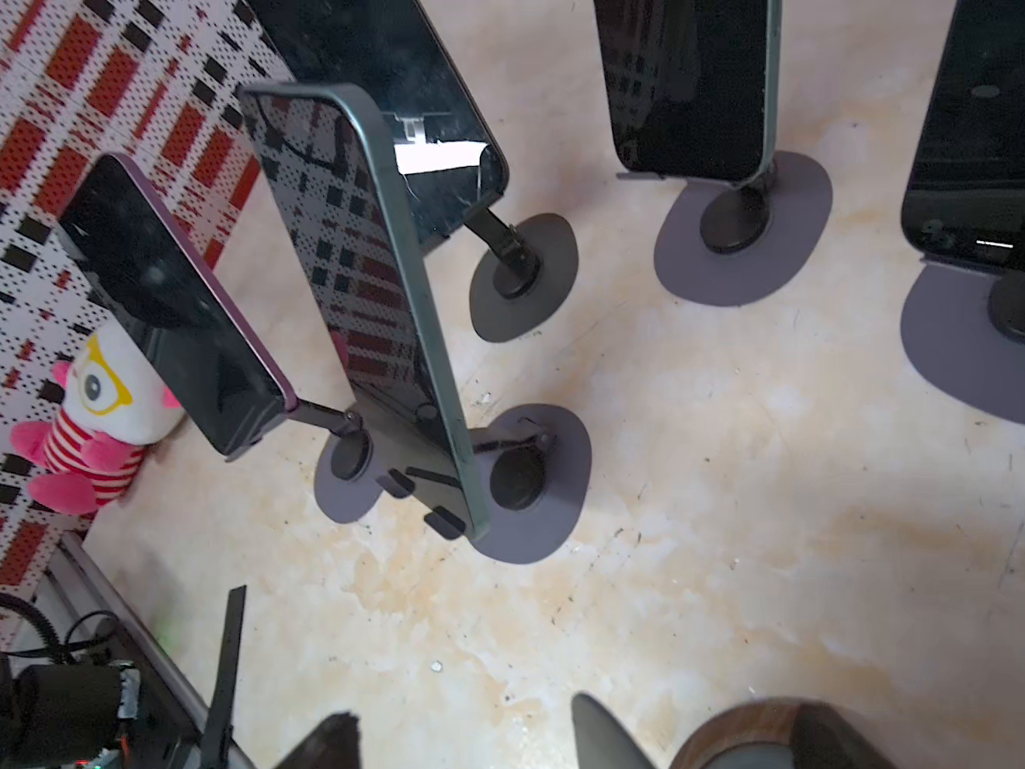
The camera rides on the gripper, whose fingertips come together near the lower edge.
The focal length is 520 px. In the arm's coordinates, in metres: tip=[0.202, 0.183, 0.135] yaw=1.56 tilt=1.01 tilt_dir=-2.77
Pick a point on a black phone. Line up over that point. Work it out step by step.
Black phone: at (124, 240)
Where the gripper would land: (738, 731)
Error right in the image ≈ -0.256 m
Error up in the image ≈ 0.221 m
Image right, in the arm's axes = (cos(yaw), sin(yaw)) = (cos(1.56), sin(1.56)) = (0.011, 1.000)
Image up, in the arm's axes = (-sin(yaw), cos(yaw)) = (-1.000, 0.011)
Move = error right × image right + error up × image up = -0.256 × (0.011, 1.000) + 0.221 × (-1.000, 0.011) = (-0.224, -0.254) m
Goal = tip + move = (0.202, 0.183) + (-0.224, -0.254) = (-0.022, -0.071) m
Length of the move = √((-0.224)² + (-0.254)²) = 0.339 m
Already lined up (within 0.02 m)? 0.339 ≥ 0.02, so no
